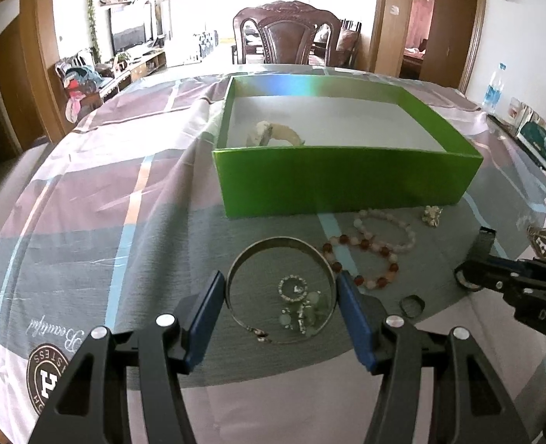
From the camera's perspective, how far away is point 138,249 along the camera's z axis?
17.9cm

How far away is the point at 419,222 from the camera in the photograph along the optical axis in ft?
0.699

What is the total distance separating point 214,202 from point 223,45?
5.391 meters

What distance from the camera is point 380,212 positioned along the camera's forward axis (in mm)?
216

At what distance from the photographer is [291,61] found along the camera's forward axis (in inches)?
32.64

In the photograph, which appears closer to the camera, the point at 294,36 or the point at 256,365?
the point at 256,365

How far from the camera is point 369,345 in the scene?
6.8 centimetres

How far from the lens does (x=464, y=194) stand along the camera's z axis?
0.797 feet

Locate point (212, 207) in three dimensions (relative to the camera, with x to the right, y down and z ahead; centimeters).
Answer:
(-5.7, -1.3, 22.1)

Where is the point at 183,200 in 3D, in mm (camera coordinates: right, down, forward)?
(-87, -21, 220)

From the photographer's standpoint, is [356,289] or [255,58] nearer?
[356,289]

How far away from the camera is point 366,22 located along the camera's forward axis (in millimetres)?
1534

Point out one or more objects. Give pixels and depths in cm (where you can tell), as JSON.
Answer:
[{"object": "silver bangle", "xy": [279, 244]}, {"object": "pale bracelet", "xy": [275, 133]}, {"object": "green box", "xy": [341, 179], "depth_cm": 18.8}, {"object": "small sparkly ring", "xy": [293, 288]}, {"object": "dark wooden chair", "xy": [287, 33], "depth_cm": 74.7}, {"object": "black ring", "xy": [412, 305]}]

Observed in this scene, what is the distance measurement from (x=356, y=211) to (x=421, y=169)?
76 mm

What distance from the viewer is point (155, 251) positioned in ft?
0.584

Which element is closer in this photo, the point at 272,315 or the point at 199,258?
the point at 272,315

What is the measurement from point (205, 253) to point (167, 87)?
495 mm

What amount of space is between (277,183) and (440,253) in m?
0.169
